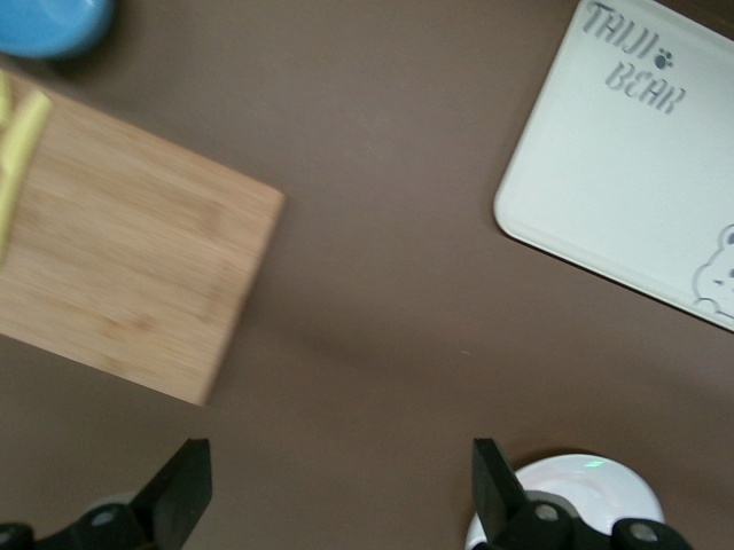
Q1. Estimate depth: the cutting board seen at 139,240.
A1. Its depth is about 43.0 centimetres.

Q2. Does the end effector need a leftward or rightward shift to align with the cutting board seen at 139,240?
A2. Should be left.

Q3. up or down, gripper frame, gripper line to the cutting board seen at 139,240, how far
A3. Roughly 7.8 centimetres up.

